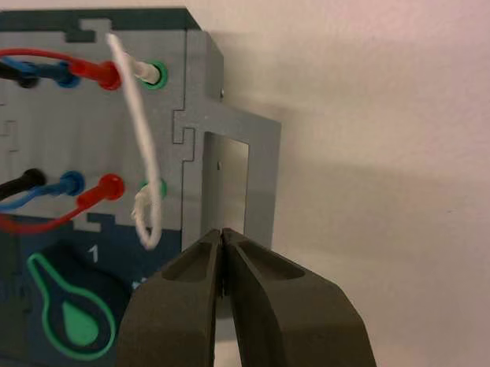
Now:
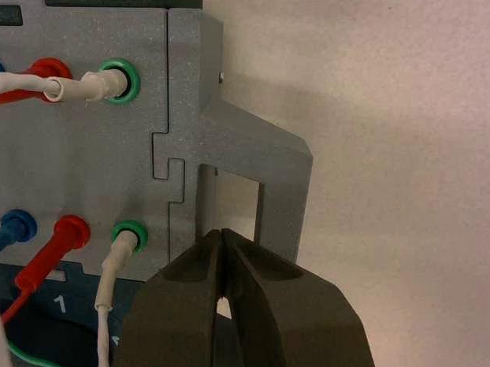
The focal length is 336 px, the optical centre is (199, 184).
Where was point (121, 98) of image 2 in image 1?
[154, 85]
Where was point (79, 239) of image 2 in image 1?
[116, 192]
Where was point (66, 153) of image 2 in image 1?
[113, 126]
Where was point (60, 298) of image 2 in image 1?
[94, 248]
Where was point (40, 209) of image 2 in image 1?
[89, 171]
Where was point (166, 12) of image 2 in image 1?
[185, 32]
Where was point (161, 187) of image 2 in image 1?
[177, 149]
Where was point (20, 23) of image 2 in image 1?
[94, 41]
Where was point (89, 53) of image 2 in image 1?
[136, 58]
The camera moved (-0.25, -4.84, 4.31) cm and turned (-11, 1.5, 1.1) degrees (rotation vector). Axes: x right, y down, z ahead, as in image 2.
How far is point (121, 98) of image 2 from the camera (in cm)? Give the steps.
Match in image 1: (154, 85)
Lens distortion: small
Corrected for the turn = (154, 85) rotated by (11, -1.5, -1.1) degrees = (138, 10)
Disparity in y = 10 − 98 = -88 px
Pixels from centre = 10 − 184 = -174 px
Depth = (focal length × move down − pixels from centre × move ahead) ÷ disparity = (336 × (-4.84) − (-174) × 4.31) ÷ (-88) = (-1626.24 − (-749.94)) ÷ (-88) = -876.3 ÷ (-88) = 10.0 cm
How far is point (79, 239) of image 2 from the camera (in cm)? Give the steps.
Match in image 1: (116, 192)
Lens distortion: small
Corrected for the turn = (116, 192) rotated by (11, -1.5, -1.1) degrees = (105, 129)
Disparity in y = 129 − 239 = -110 px
Pixels from centre = 129 − 184 = -55 px
Depth = (focal length × move down − pixels from centre × move ahead) ÷ disparity = (336 × (-4.84) − (-55) × 4.31) ÷ (-110) = (-1626.24 − (-237.05)) ÷ (-110) = -1389.19 ÷ (-110) = 12.6 cm
